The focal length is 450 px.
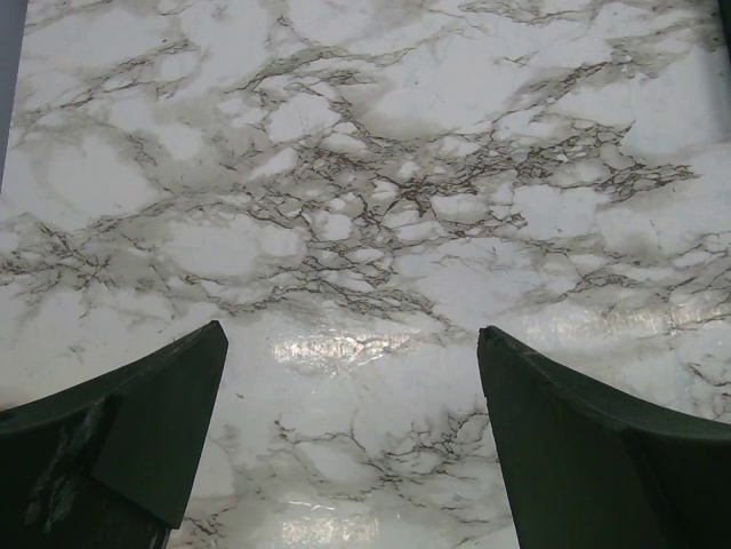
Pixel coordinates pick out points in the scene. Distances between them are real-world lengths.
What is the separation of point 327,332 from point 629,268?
21.2 centimetres

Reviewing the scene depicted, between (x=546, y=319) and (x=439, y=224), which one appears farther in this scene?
(x=439, y=224)

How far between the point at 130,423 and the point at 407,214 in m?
0.262

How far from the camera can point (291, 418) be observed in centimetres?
30.9

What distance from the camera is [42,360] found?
0.341 m

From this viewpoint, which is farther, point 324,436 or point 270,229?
point 270,229

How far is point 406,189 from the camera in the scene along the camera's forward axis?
0.333 m

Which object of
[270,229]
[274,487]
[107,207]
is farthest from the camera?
[107,207]

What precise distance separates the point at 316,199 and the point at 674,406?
279mm

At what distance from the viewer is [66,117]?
38.7cm

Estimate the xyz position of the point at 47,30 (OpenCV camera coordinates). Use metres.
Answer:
(-0.297, -0.231, 0.410)

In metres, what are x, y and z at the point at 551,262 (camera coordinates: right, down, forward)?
(0.126, -0.012, 0.309)

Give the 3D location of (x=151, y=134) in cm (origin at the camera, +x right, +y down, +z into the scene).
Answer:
(-18.2, -12.2, 37.2)

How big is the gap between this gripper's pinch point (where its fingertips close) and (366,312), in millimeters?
169

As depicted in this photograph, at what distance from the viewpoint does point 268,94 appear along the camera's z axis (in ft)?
1.200

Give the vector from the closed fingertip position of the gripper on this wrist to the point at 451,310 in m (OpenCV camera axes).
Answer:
(0.064, 0.002, 0.161)

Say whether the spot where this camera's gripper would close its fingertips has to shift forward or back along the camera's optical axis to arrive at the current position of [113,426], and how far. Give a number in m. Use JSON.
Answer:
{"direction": "back", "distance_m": 0.064}

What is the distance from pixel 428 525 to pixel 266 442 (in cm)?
12.0

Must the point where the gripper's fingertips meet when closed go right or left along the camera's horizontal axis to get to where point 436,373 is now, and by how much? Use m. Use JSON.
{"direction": "right", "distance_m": 0.053}

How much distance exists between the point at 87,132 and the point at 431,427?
37.2 cm

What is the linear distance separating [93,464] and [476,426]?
253 mm

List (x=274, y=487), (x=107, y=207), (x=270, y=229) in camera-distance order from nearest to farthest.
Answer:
(x=274, y=487), (x=270, y=229), (x=107, y=207)

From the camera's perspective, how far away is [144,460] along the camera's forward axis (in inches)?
3.82

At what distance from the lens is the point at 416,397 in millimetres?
301

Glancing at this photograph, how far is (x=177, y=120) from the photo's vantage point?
372 mm

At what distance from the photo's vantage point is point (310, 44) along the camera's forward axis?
0.371 meters
